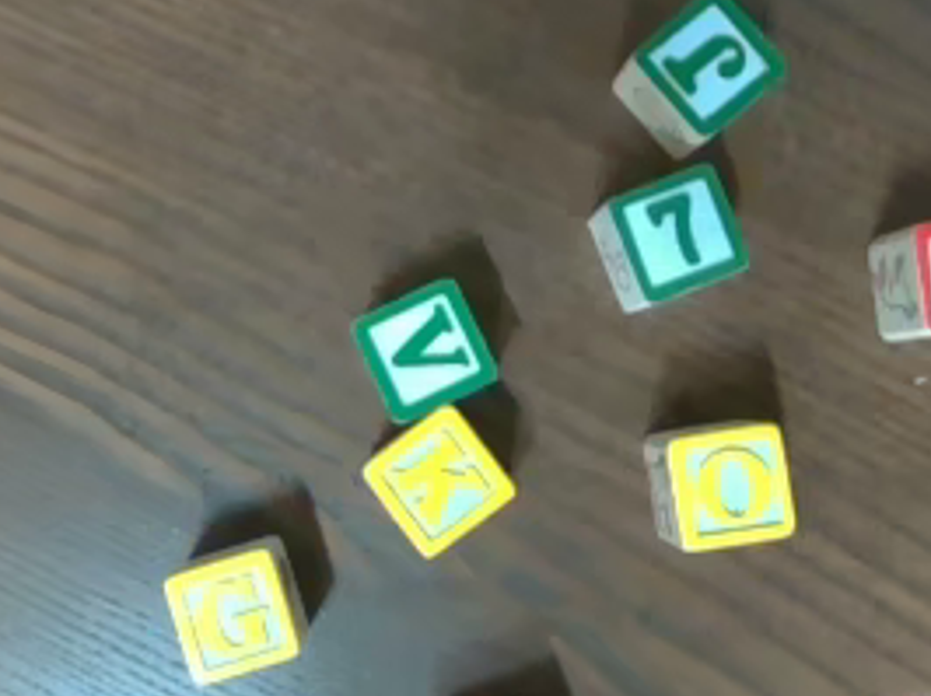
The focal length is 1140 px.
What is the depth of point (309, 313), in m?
0.334
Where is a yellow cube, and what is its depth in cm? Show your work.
Pixel: (435, 477)
Opposite edges: (402, 433), (471, 525)
Span in pixels = sqrt((471 - 402)**2 + (525 - 433)**2) = 115 px
Physical span ~ 3.0 cm
Distance = focal length * physical span / span in pixels = 1140 * 3.0 / 115 = 29.7 cm
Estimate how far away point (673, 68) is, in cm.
29.8
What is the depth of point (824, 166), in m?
0.325
